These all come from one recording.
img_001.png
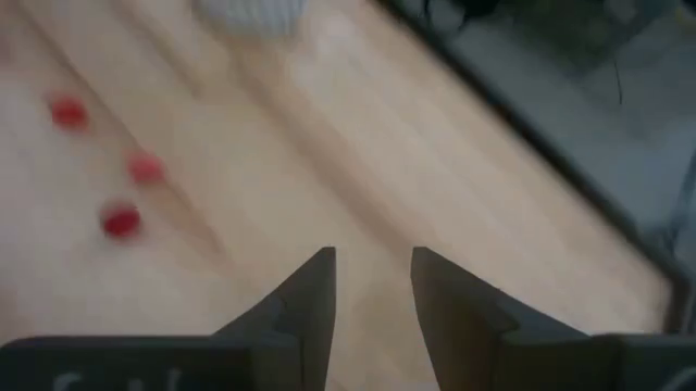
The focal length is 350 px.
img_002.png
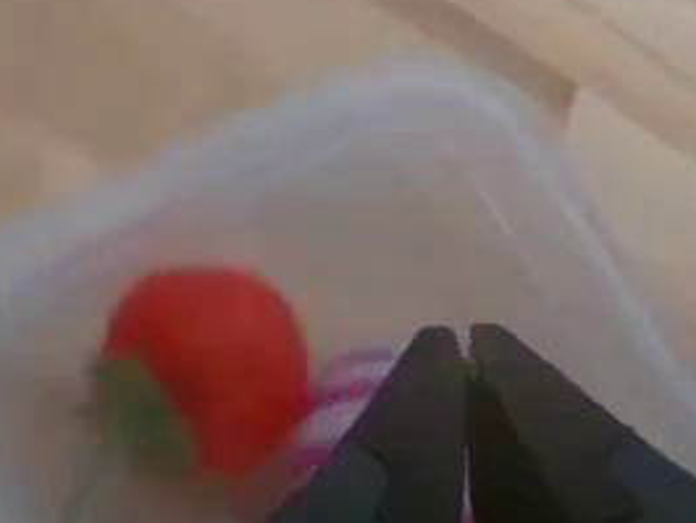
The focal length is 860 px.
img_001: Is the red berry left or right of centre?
left
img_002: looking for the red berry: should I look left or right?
left
